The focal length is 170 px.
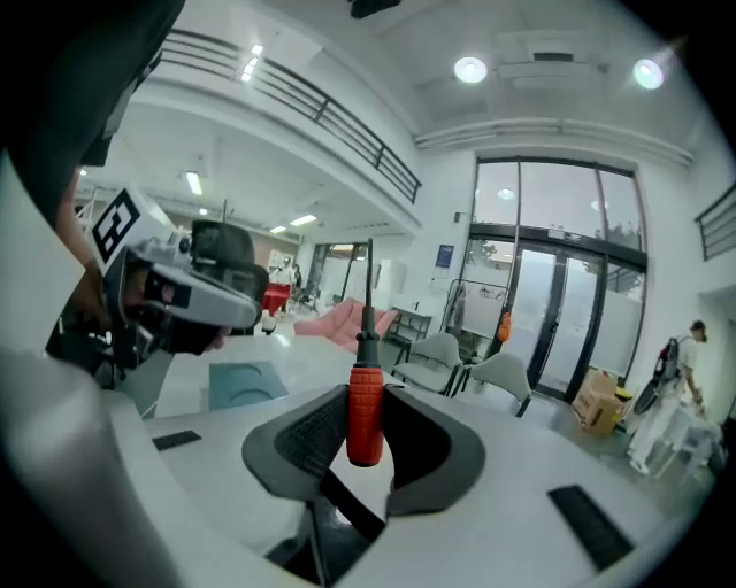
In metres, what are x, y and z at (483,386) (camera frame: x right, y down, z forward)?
(1.950, 1.464, 2.434)

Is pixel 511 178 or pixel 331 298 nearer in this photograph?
pixel 511 178

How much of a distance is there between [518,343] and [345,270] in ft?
14.813

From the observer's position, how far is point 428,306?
3.290 m

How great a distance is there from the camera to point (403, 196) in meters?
2.919

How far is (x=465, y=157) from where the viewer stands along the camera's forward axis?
2793 mm

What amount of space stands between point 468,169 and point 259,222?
605.5 cm

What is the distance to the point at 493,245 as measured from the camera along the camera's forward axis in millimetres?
2704

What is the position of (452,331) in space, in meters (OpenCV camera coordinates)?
(1.562, 0.585, 2.995)

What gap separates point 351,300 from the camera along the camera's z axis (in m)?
1.858

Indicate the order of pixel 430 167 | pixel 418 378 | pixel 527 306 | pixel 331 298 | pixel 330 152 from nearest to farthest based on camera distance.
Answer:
pixel 418 378 → pixel 330 152 → pixel 527 306 → pixel 430 167 → pixel 331 298

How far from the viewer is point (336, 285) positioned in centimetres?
528.6

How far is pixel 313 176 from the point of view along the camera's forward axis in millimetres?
2161

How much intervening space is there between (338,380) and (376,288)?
3.223 meters

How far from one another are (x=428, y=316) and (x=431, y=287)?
1.873 feet

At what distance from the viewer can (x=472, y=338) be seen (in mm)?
2847

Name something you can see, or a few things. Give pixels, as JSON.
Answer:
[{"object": "screwdriver", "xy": [365, 416]}]

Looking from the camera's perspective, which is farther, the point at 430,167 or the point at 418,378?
the point at 430,167
